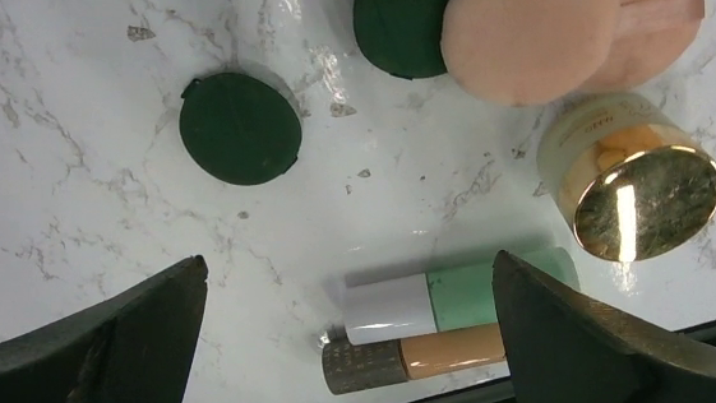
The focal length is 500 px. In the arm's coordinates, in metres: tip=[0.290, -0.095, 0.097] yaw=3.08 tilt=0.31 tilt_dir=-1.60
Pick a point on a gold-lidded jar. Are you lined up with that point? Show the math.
Gold-lidded jar: pixel (627, 176)
Going straight down, the gripper lands at: (353, 137)
Offset right in the image ≈ 0.101 m
Offset up in the image ≈ 0.005 m, ignoring height (the point only appears below the landing spot because of the viewpoint)
Image right, in the arm's axes = (cos(yaw), sin(yaw)) = (cos(3.08), sin(3.08)) = (-0.998, 0.062)
Image up, in the arm's axes = (-sin(yaw), cos(yaw)) = (-0.062, -0.998)
Move = offset right · image right + offset up · image up = 0.101 · (-0.998, 0.062) + 0.005 · (-0.062, -0.998) = (-0.101, 0.001) m
Target = tip + move = (0.290, -0.095) + (-0.101, 0.001) = (0.189, -0.094) m
Length of the move = √((-0.101)² + 0.001²) = 0.101 m
Lined up (within 0.02 m)? 0.101 ≥ 0.02, so no
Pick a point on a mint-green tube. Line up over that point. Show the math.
Mint-green tube: pixel (483, 292)
Going straight down, the gripper lands at: (353, 137)
Offset right in the image ≈ 0.064 m
Offset up in the image ≈ -0.075 m
Image right, in the arm's axes = (cos(yaw), sin(yaw)) = (cos(3.08), sin(3.08)) = (-0.998, 0.062)
Image up, in the arm's axes = (-sin(yaw), cos(yaw)) = (-0.062, -0.998)
Move = offset right · image right + offset up · image up = 0.064 · (-0.998, 0.062) + (-0.075) · (-0.062, -0.998) = (-0.059, 0.079) m
Target = tip + move = (0.290, -0.095) + (-0.059, 0.079) = (0.231, -0.016) m
Length of the move = √((-0.059)² + 0.079²) = 0.099 m
Lined up to begin with (within 0.02 m)? 0.099 ≥ 0.02, so no
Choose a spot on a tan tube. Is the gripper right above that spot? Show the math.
Tan tube: pixel (446, 351)
Going straight down, the gripper lands at: (353, 137)
Offset right in the image ≈ 0.049 m
Offset up in the image ≈ -0.117 m
Image right, in the arm's axes = (cos(yaw), sin(yaw)) = (cos(3.08), sin(3.08)) = (-0.998, 0.062)
Image up, in the arm's axes = (-sin(yaw), cos(yaw)) = (-0.062, -0.998)
Move = offset right · image right + offset up · image up = 0.049 · (-0.998, 0.062) + (-0.117) · (-0.062, -0.998) = (-0.042, 0.120) m
Target = tip + move = (0.290, -0.095) + (-0.042, 0.120) = (0.248, 0.025) m
Length of the move = √((-0.042)² + 0.120²) = 0.127 m
Lined up (within 0.02 m)? 0.127 ≥ 0.02, so no
